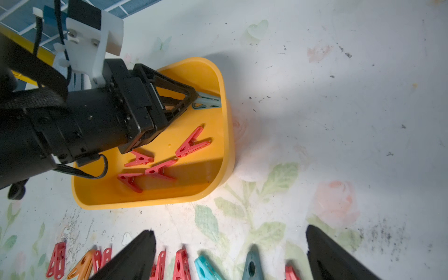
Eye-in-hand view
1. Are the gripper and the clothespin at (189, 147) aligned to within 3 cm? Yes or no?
No.
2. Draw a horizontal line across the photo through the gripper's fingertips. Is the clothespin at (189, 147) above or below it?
The clothespin at (189, 147) appears above the gripper's fingertips in the photo.
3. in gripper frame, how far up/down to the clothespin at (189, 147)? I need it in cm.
The TCP, moving up or down in the gripper frame to center on the clothespin at (189, 147), needs to go 2.2 cm down.
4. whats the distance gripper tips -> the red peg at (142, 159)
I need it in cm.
Straight-line range from the fingertips to the red peg at (142, 159): 23.0 cm.
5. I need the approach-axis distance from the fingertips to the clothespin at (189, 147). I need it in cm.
Moving straight along its axis, the tool tip reaches the level of the clothespin at (189, 147) after 15.0 cm.
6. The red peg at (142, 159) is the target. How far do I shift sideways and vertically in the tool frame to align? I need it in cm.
Aligning the claw with the red peg at (142, 159) in gripper coordinates takes 14.6 cm left and 5.5 cm down.
